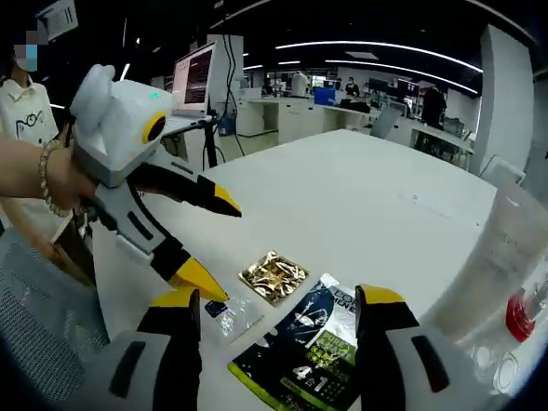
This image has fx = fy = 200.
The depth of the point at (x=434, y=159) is 66.9 cm.
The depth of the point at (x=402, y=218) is 32.8 cm.
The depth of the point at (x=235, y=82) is 325.6 cm.
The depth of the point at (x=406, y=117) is 295.3 cm.
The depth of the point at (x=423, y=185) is 44.8 cm.
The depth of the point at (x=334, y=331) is 16.5 cm.
